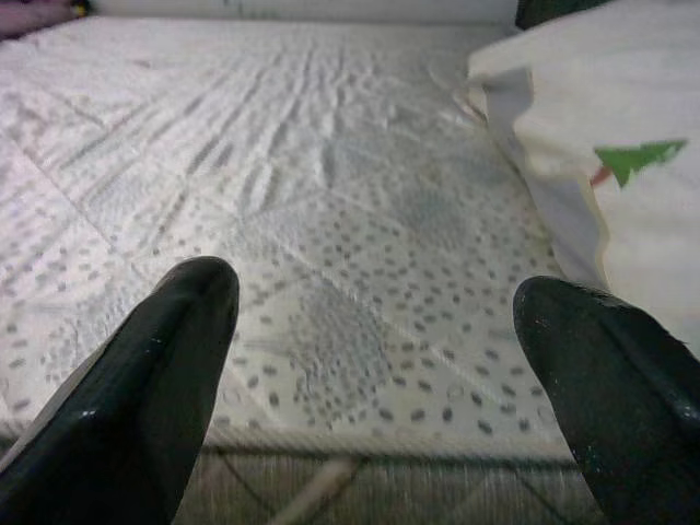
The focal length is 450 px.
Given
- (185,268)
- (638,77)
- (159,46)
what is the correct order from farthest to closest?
(159,46)
(638,77)
(185,268)

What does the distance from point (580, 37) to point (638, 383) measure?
0.46 metres

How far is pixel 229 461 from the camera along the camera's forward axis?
0.22 m

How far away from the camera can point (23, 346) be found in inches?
10.66

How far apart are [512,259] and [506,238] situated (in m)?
0.03

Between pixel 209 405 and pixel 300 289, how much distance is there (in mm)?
232

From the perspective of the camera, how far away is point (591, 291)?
0.281 ft

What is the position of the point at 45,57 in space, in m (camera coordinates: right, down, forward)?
(-0.605, -0.404, 0.874)

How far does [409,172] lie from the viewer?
0.49 meters

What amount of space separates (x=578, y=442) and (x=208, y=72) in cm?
86.6

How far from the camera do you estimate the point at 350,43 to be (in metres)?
1.05

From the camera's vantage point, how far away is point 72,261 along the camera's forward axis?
338 millimetres

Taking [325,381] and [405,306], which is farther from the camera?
[405,306]

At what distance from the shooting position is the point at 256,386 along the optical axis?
0.25 metres

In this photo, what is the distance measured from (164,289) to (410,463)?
182mm

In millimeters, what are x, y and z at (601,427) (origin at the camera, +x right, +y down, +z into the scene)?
(40, 27, 72)

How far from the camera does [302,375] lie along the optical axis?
0.843ft

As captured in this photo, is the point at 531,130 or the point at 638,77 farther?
the point at 531,130

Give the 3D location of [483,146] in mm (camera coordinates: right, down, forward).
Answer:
(166, -148, 566)

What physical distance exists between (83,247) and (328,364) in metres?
0.23

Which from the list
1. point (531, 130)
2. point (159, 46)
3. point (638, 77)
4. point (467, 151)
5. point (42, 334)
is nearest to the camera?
point (42, 334)

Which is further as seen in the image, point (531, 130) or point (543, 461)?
point (531, 130)

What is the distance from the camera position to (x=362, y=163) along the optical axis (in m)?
0.50
